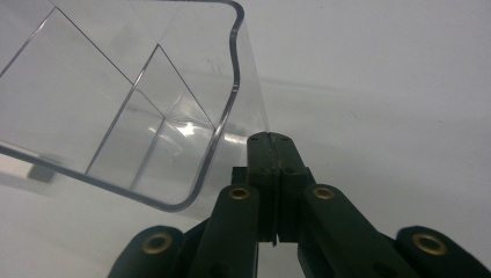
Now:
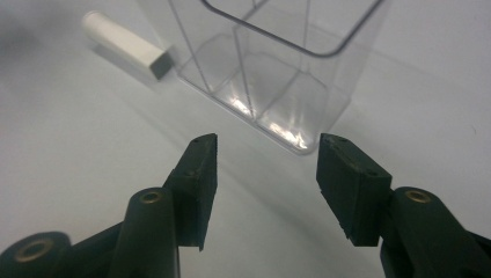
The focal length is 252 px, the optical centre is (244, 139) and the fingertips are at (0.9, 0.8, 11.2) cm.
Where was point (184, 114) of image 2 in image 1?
[85, 210]
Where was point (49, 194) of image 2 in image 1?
out of view
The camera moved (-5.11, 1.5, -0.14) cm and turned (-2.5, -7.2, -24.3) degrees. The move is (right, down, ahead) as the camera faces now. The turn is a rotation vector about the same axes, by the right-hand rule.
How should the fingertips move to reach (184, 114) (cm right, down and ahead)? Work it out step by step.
Match in image 1: (85, 210)
Lens distortion: small
Corrected for the turn = (85, 210) rotated by (2.5, 7.2, 24.3) degrees = (115, 134)
Disparity in x = 115 - 184 = -69 px
Pixels from centre = 115 - 244 = -129 px
Depth = (focal length * move right - pixels from centre * move ahead) / disparity = (252 * (-5.11) - (-129) * (-0.14)) / (-69) = (-1287.72 - 18.06) / (-69) = -1305.78 / (-69) = 18.9 cm
Right of the camera = (x - centre x) * depth / focal length = (184 - 244) * 18.9 / 252 = -4.5 cm
Down from the camera = (y - centre y) * depth / focal length = (114 - 139) * 18.9 / 252 = -1.9 cm
Offset = (right, down, depth) - fingertips = (-4.5, -1.9, 18.9) - (0.9, 0.8, 11.2) = (-5.4, -2.7, 7.7) cm
Between the fingers? no
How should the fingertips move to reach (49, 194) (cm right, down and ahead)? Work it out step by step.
Match in image 1: out of view, so can't triangulate
Depth by eye ~ 17.3 cm
Right of the camera ~ -13.6 cm
Down from the camera ~ 3.8 cm
Offset = (right, down, depth) - fingertips = (-13.6, 3.8, 17.3) - (0.9, 0.8, 11.2) = (-14.5, 3.0, 6.1) cm
Between the fingers? no
